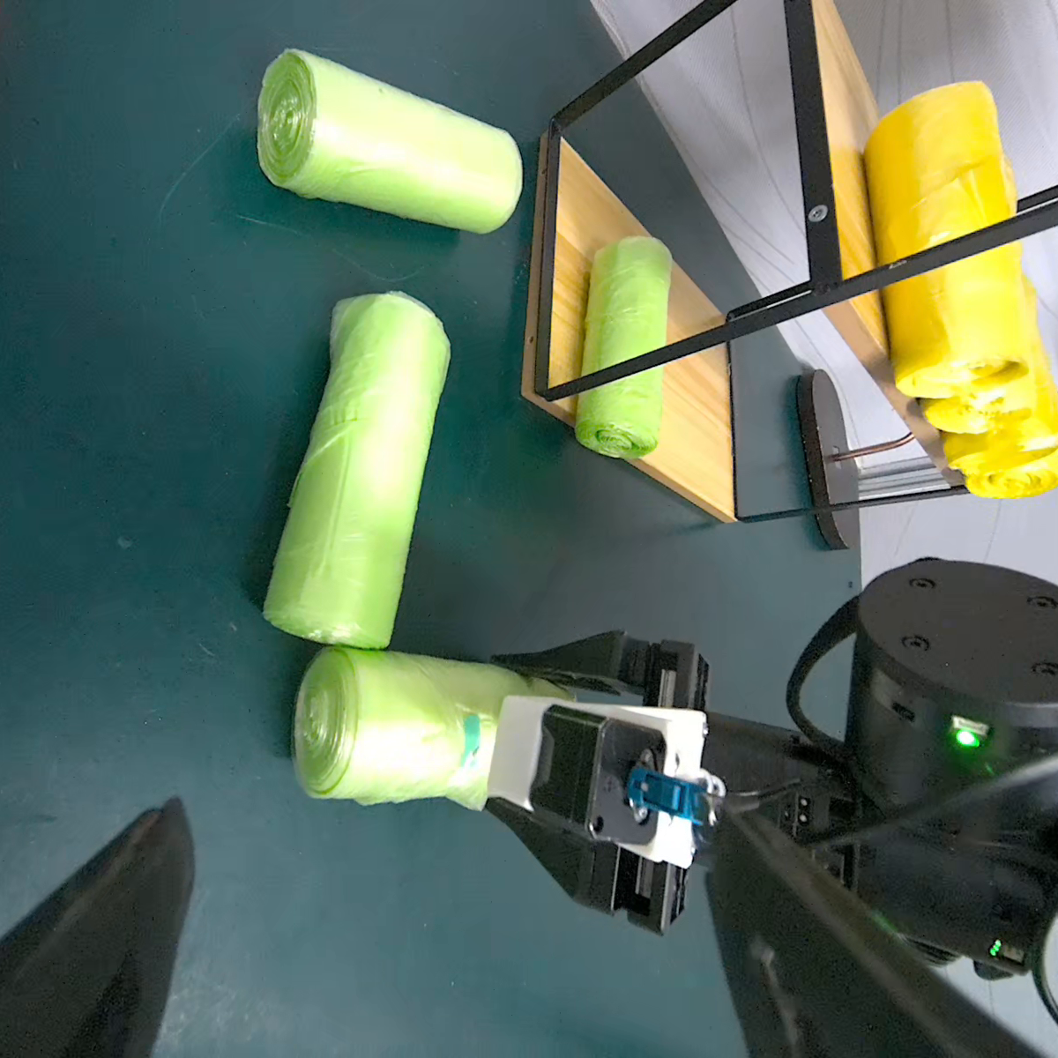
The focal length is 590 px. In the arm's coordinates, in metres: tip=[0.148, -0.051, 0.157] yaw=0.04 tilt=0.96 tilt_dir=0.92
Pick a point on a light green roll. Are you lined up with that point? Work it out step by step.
Light green roll: at (395, 718)
Spot straight below the gripper: (160, 742)
Offset right in the image ≈ 0.068 m
Offset up in the image ≈ 0.006 m
Image right, in the arm's axes = (cos(yaw), sin(yaw)) = (cos(0.04), sin(0.04)) = (0.999, 0.040)
Image up, in the arm's axes = (-sin(yaw), cos(yaw)) = (-0.040, 0.999)
Move = offset right · image right + offset up · image up = 0.068 · (0.999, 0.040) + 0.006 · (-0.040, 0.999) = (0.068, 0.009) m
Target = tip + move = (0.148, -0.051) + (0.068, 0.009) = (0.216, -0.042) m
Distance to move = √(0.068² + 0.009²) = 0.069 m
Lined up (within 0.02 m)? 0.069 ≥ 0.02, so no
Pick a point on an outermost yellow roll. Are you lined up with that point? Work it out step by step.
Outermost yellow roll: at (942, 182)
Spot straight below the gripper: (160, 742)
Offset right in the image ≈ 0.255 m
Offset up in the image ≈ 0.224 m
Image right, in the arm's axes = (cos(yaw), sin(yaw)) = (cos(0.04), sin(0.04)) = (0.999, 0.040)
Image up, in the arm's axes = (-sin(yaw), cos(yaw)) = (-0.040, 0.999)
Move = offset right · image right + offset up · image up = 0.255 · (0.999, 0.040) + 0.224 · (-0.040, 0.999) = (0.246, 0.234) m
Target = tip + move = (0.148, -0.051) + (0.246, 0.234) = (0.394, 0.183) m
Distance to move = √(0.246² + 0.234²) = 0.340 m
Lined up (within 0.02 m)? 0.340 ≥ 0.02, so no
